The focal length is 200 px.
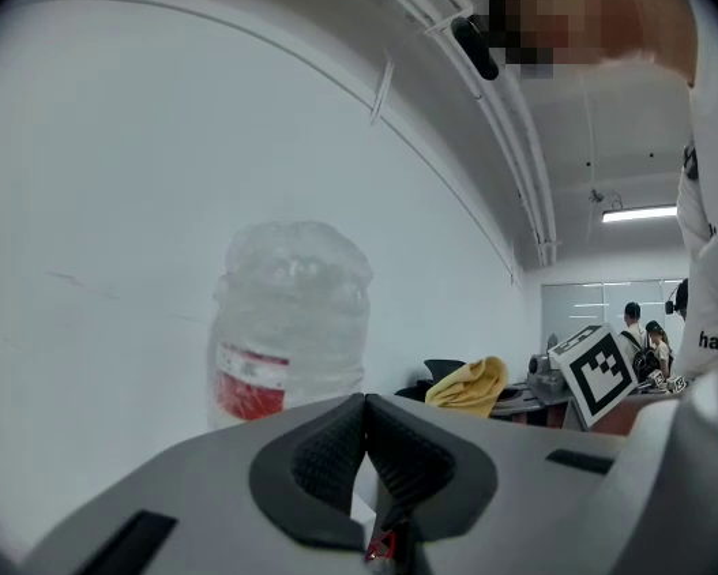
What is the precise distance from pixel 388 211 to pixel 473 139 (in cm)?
165.9

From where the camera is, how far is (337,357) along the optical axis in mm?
284

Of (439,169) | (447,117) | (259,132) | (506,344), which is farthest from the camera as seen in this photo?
(506,344)

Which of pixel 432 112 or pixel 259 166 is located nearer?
pixel 259 166

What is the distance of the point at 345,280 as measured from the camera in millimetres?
298

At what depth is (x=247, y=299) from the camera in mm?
243

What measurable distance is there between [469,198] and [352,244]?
4.914 ft

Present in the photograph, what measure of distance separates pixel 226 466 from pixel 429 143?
1.446m

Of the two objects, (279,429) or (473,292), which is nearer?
(279,429)

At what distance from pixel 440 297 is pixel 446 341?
24.5 cm

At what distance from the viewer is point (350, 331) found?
11.95 inches

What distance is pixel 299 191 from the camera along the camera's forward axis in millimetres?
536

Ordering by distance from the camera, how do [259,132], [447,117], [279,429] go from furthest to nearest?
[447,117] > [259,132] > [279,429]

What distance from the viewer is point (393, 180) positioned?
809 millimetres

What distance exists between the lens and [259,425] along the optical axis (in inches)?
2.68

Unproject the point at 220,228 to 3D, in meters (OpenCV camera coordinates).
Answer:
(-0.310, -0.135, 0.404)

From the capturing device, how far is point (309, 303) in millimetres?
267

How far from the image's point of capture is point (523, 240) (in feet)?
10.094

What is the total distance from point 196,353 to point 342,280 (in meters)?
0.352

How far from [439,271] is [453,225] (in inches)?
14.79

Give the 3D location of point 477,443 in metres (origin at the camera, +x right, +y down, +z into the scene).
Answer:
(0.041, 0.054, 0.054)

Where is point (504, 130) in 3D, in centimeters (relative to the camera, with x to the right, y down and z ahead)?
(102.7, -113.7, 107.2)
